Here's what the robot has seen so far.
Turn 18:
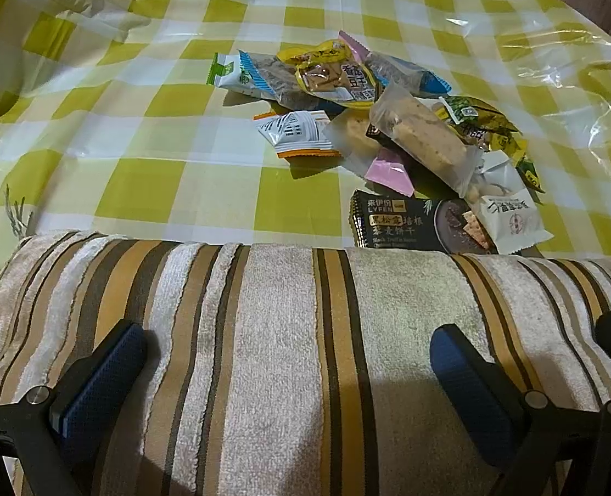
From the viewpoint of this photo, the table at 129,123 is 9.8 inches away.
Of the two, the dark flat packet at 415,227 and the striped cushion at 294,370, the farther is the dark flat packet.
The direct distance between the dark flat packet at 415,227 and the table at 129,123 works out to 9.6 inches.
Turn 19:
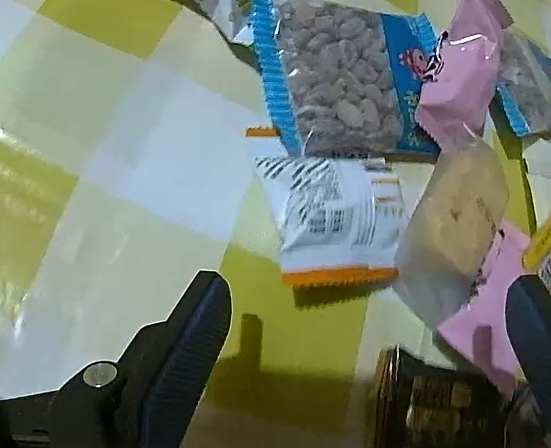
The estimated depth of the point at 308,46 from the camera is 7.4 inches.
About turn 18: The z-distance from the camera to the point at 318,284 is 5.0 inches.
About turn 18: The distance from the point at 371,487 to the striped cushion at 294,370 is 1.7 inches.
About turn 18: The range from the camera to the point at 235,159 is 9.5 inches.
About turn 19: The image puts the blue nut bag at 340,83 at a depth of 7.4 inches.
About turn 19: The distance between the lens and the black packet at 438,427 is 6.1 inches.
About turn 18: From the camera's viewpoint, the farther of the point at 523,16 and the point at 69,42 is the point at 523,16.
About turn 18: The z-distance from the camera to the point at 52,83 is 10.7 inches.
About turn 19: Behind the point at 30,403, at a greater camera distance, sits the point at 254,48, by 4.2 inches.
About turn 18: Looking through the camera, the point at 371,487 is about 3.0 inches away.
